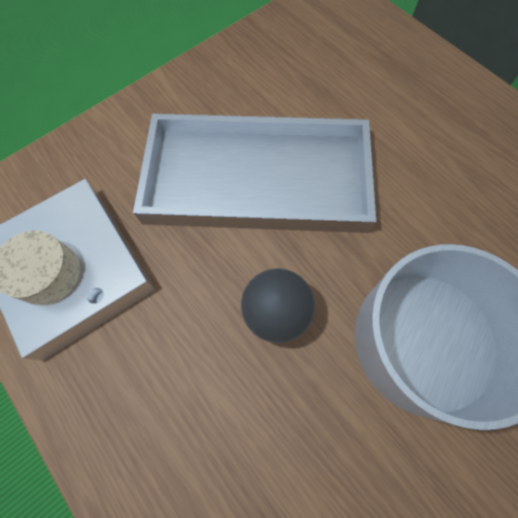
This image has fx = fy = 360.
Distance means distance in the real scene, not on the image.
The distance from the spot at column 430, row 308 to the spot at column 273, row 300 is 14.3 centimeters.
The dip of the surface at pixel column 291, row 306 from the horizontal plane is 24 deg.
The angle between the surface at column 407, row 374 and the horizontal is 0 deg.
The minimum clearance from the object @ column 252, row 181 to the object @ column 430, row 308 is 4.4 centimeters.
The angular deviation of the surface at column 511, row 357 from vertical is 2 deg.
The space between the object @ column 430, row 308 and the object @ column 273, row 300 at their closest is 3.6 centimeters.
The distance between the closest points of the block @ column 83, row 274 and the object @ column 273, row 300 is 7.8 centimeters.
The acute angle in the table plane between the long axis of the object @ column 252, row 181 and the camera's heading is 85 deg.
